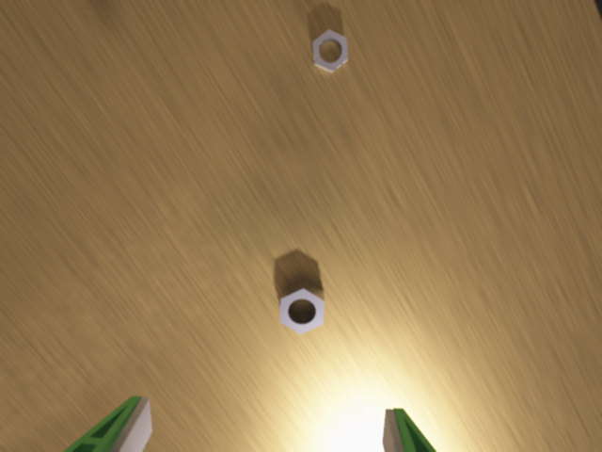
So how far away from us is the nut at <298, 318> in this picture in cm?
Around 18.5 cm
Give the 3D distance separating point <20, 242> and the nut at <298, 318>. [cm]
Around 13.0 cm
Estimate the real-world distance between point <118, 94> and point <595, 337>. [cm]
Around 23.9 cm
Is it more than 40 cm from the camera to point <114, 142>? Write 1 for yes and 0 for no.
0
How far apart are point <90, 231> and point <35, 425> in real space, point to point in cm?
Around 11.3 cm
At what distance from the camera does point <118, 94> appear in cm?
Around 16.5 cm
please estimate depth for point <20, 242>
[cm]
Around 18.3 cm
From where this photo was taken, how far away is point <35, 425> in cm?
Around 21.0 cm
